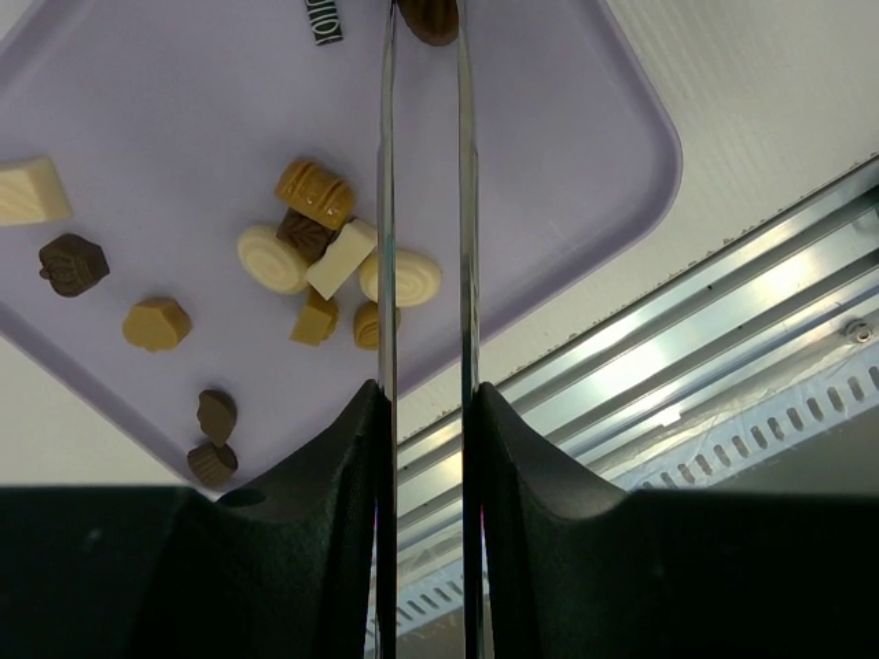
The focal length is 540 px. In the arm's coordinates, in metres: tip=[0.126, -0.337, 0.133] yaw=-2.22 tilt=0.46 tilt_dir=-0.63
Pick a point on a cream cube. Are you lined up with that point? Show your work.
Cream cube: pixel (32, 191)
Going straight down, the gripper lands at: (432, 276)
Gap right in the image ~ -0.172 m
Gap up in the image ~ 0.039 m
Image right, in the arm's axes = (cos(yaw), sin(yaw)) = (cos(-2.22), sin(-2.22)) = (-0.605, -0.797)
Image up, in the arm's axes = (-sin(yaw), cos(yaw)) = (0.797, -0.605)
Move = gap right * image right + gap up * image up = -0.172 * (-0.605, -0.797) + 0.039 * (0.797, -0.605) = (0.135, 0.113) m
Target = tip + move = (0.126, -0.337) + (0.135, 0.113) = (0.261, -0.224) m
Distance to move = sqrt(0.135**2 + 0.113**2) = 0.176 m
Lined up (within 0.02 m)? 0.176 >= 0.02, so no
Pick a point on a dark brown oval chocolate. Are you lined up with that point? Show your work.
Dark brown oval chocolate: pixel (217, 412)
Going straight down, the gripper lands at: (432, 276)
Gap right in the image ~ -0.112 m
Gap up in the image ~ -0.075 m
Image right, in the arm's axes = (cos(yaw), sin(yaw)) = (cos(-2.22), sin(-2.22)) = (-0.605, -0.797)
Image up, in the arm's axes = (-sin(yaw), cos(yaw)) = (0.797, -0.605)
Move = gap right * image right + gap up * image up = -0.112 * (-0.605, -0.797) + (-0.075) * (0.797, -0.605) = (0.008, 0.135) m
Target = tip + move = (0.126, -0.337) + (0.008, 0.135) = (0.134, -0.202) m
Distance to move = sqrt(0.008**2 + 0.135**2) = 0.135 m
Lined up (within 0.02 m)? 0.135 >= 0.02, so no
